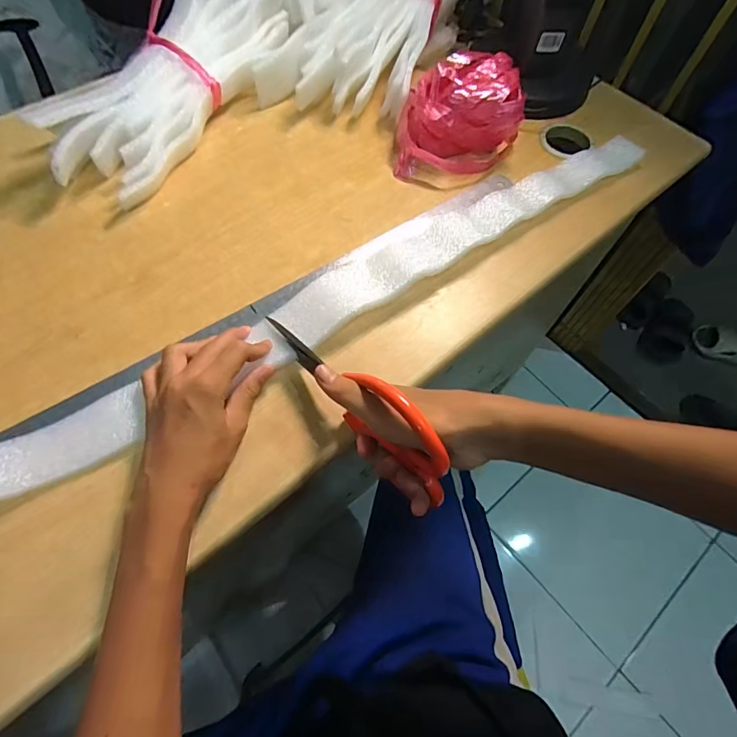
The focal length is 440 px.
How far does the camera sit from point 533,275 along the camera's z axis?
454 millimetres

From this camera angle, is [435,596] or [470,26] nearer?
[435,596]

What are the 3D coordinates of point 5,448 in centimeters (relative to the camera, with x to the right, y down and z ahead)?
(-27.4, 6.1, 33.6)

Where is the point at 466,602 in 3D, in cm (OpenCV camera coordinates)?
(11.2, 26.8, 50.8)

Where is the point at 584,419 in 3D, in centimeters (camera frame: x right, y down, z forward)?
(12.9, 3.0, 26.5)

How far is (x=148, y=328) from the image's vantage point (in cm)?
40.3

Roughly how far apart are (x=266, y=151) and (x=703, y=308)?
1449 millimetres

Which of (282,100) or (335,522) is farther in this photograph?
(335,522)

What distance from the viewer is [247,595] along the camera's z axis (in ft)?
2.917

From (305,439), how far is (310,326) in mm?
98

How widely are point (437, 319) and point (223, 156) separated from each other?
0.320 m

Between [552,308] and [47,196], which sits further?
[552,308]

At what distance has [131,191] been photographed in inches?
18.04

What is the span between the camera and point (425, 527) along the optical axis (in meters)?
0.586

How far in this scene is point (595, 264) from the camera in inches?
30.00

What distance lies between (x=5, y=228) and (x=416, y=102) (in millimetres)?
445

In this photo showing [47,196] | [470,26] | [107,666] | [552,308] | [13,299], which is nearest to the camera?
[107,666]

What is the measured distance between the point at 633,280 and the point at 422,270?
2.861 ft

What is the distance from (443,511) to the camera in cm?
61.0

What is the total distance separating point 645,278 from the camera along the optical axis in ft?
3.390

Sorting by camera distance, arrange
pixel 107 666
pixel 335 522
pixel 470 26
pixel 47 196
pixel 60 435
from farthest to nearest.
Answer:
pixel 335 522
pixel 470 26
pixel 47 196
pixel 60 435
pixel 107 666

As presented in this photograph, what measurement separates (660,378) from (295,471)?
4.457ft

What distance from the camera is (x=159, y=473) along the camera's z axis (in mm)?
303
